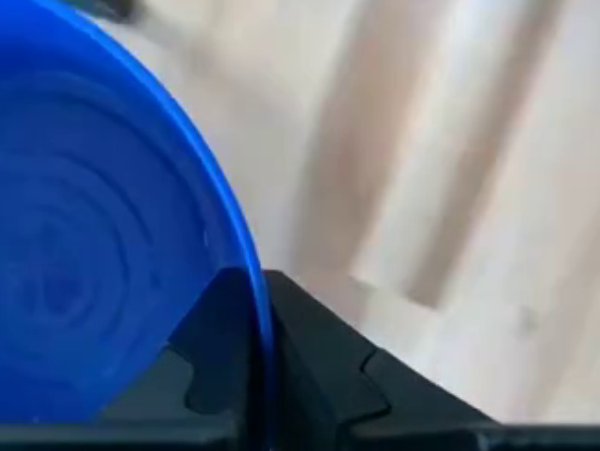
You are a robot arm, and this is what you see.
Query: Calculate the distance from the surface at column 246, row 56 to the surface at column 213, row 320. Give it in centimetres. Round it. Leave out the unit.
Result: 25
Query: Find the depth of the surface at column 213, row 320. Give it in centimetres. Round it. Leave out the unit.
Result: 8
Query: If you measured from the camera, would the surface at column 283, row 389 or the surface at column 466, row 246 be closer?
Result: surface at column 283, row 389
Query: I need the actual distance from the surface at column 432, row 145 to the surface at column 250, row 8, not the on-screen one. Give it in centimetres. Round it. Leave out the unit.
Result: 12
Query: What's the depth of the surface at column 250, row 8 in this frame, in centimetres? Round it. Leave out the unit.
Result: 31
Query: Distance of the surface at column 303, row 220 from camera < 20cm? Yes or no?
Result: no
